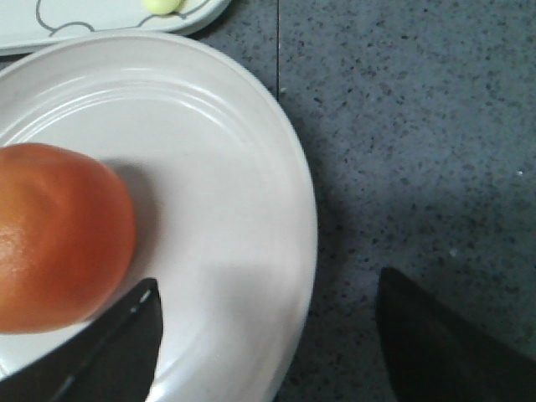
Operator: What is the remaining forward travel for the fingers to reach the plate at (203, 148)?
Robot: Moving straight along its axis, the tool tip reaches the level of the plate at (203, 148) after 3.3in.
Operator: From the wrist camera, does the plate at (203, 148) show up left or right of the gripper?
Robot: To bring the tool in line with the plate at (203, 148), nudge it left.
